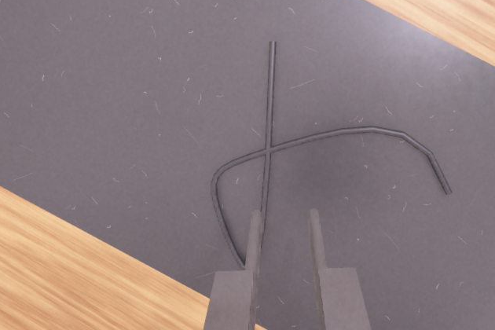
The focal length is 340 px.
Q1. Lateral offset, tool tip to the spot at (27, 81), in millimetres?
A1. left by 183mm

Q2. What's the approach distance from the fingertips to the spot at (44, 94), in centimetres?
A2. 9.7cm

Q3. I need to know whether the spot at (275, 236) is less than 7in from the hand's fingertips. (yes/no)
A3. yes

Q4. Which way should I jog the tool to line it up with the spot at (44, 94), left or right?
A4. left

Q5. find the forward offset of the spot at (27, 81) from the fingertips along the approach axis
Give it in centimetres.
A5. 10.1cm

